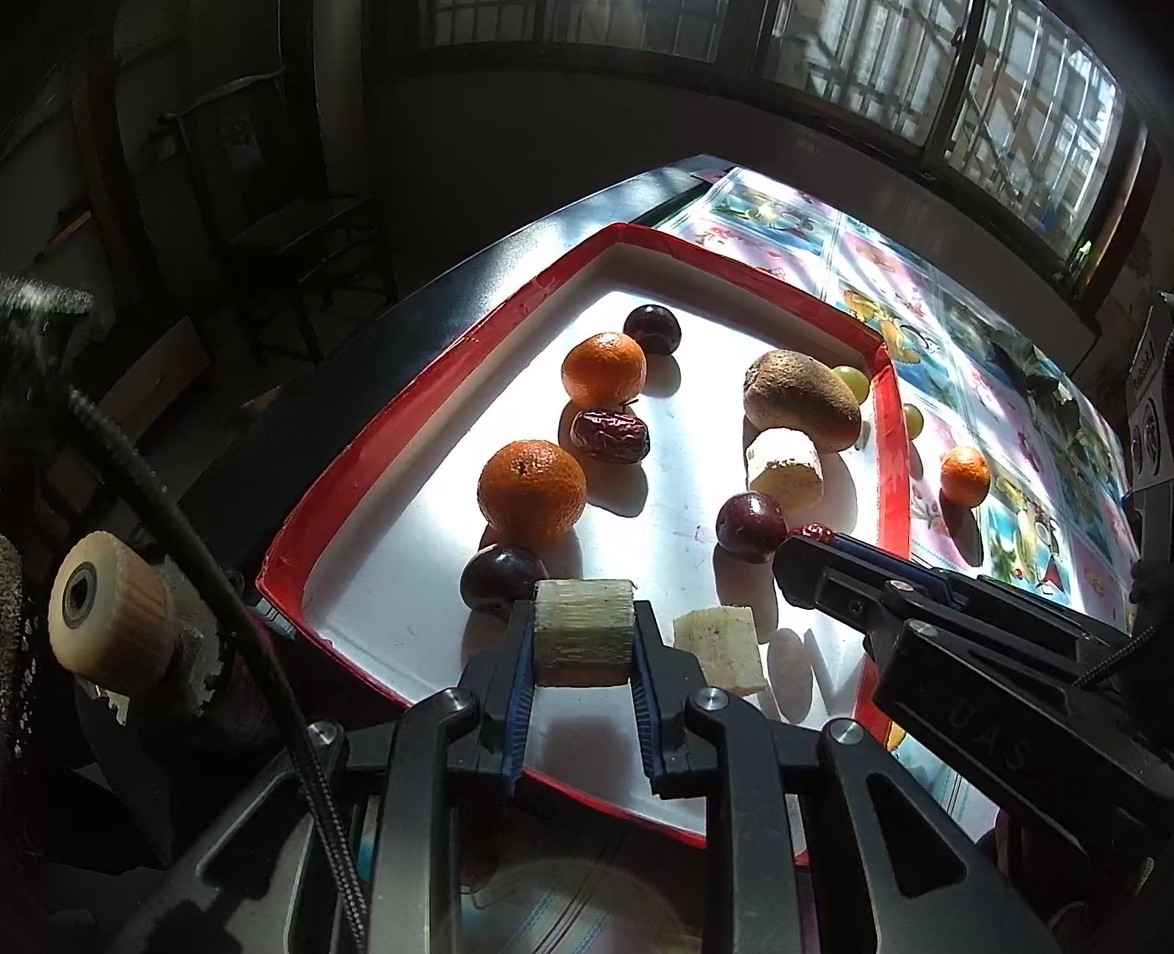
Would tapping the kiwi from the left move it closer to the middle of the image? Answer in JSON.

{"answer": "no"}

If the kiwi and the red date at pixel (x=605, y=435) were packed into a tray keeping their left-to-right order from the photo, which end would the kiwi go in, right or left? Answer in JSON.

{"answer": "right"}

